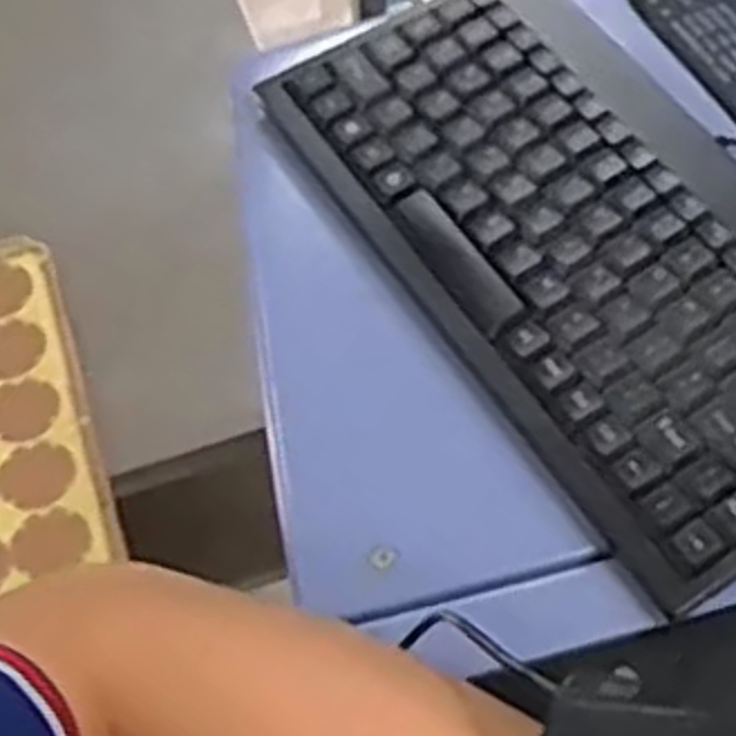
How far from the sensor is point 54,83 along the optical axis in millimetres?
984

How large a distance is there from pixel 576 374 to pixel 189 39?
1.993ft

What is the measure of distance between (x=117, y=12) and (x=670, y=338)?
0.658 meters

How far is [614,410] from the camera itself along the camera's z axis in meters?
0.468

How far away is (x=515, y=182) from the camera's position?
0.528m

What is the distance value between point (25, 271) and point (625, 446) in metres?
0.528

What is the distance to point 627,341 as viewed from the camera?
0.483 m

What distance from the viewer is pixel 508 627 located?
0.446 meters

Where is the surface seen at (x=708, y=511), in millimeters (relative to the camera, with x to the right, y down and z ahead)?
(119, 50, 443)

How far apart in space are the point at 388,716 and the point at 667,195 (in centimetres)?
24.7

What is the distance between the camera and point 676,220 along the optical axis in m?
0.507

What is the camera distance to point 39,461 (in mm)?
801

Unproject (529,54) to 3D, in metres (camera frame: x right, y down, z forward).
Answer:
(0.071, -0.138, 0.560)

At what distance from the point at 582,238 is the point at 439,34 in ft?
0.423

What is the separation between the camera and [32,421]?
0.812 m

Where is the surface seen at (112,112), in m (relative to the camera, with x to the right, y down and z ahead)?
(-0.187, -0.189, 0.970)

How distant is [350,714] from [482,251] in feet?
0.666

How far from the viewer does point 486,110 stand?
0.549 metres

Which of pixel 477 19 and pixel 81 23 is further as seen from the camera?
pixel 81 23
